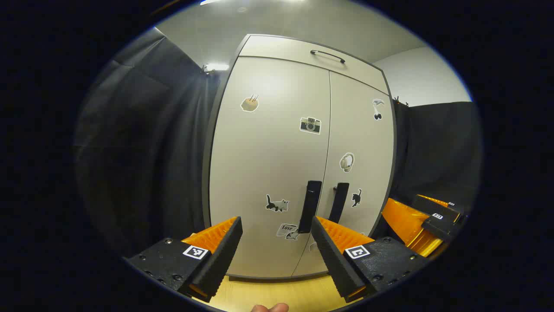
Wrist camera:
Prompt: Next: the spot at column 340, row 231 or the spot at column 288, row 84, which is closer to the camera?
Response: The spot at column 340, row 231

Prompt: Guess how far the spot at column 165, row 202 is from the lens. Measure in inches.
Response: Approximately 21.1 in

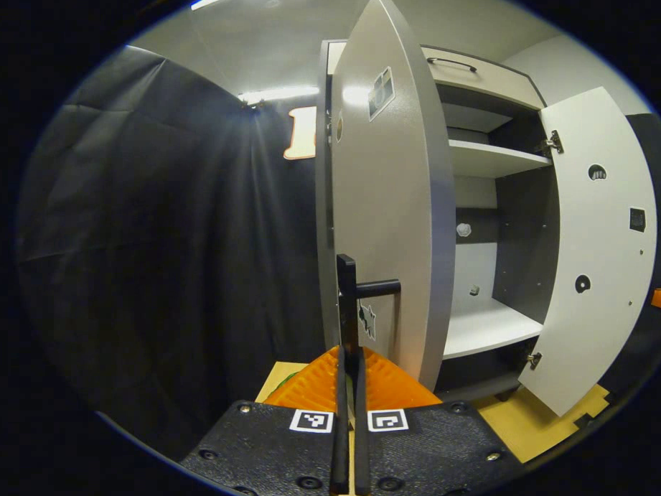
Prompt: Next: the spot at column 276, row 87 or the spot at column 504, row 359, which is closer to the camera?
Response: The spot at column 504, row 359

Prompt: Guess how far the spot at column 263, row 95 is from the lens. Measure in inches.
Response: Approximately 30.9 in

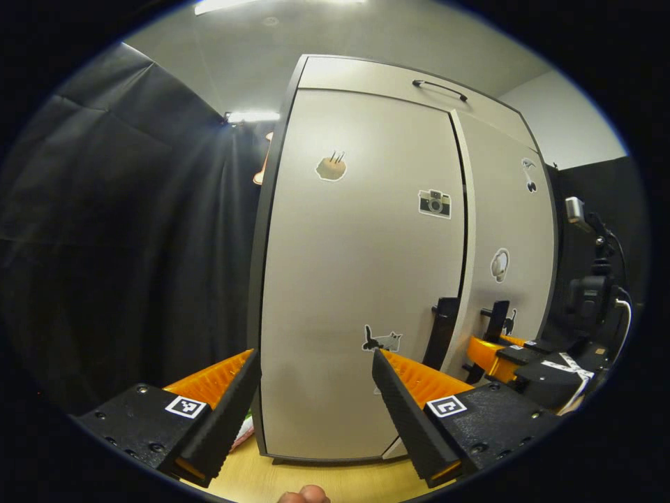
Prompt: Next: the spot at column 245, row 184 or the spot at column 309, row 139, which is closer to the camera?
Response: The spot at column 309, row 139

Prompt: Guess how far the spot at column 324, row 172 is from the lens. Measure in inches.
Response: Approximately 9.8 in

